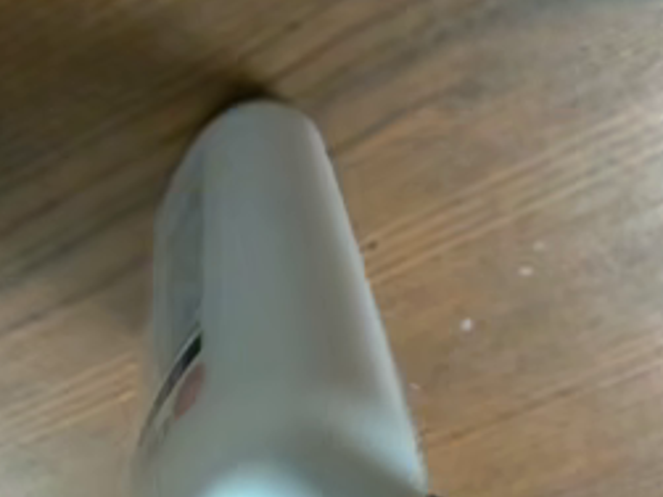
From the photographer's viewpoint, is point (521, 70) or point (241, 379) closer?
point (241, 379)

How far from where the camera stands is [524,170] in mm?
172

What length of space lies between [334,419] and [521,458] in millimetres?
126

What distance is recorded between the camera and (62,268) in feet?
0.572

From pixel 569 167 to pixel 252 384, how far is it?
98 millimetres

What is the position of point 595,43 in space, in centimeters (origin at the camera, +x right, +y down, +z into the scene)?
(4.7, -3.7, 16.1)

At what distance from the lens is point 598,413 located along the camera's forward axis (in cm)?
20.1

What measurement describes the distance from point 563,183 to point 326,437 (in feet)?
0.329

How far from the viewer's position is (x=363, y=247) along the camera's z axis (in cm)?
17.7

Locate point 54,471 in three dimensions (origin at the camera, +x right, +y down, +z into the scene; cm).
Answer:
(-6.7, 5.4, 20.0)

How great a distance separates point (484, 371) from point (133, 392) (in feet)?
0.256

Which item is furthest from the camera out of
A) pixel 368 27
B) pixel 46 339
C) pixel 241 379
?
pixel 46 339

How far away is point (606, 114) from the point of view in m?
0.168

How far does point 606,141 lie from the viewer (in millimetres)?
170

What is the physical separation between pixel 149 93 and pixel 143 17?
1.4cm

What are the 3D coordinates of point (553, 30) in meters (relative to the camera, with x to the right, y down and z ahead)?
(0.039, -0.039, 0.159)

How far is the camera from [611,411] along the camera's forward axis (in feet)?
0.660

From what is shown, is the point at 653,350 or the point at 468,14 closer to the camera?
the point at 468,14

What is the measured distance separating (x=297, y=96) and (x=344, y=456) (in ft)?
0.287

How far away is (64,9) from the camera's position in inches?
5.89

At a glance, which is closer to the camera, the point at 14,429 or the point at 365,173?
the point at 365,173

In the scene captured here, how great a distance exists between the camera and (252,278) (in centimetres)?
11.6

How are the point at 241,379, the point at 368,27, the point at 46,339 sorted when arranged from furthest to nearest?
the point at 46,339, the point at 368,27, the point at 241,379
